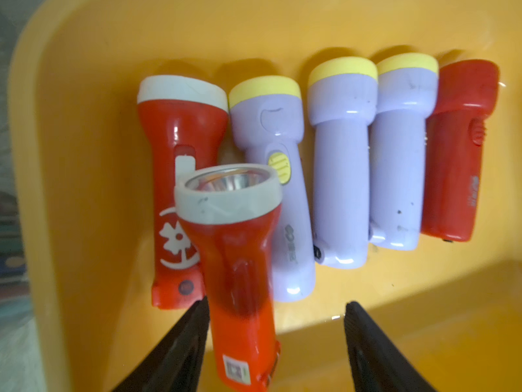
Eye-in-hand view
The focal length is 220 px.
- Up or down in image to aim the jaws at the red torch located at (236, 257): Up
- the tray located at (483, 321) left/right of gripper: Right
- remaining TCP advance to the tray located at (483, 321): 0.059 m
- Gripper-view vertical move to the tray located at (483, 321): Down
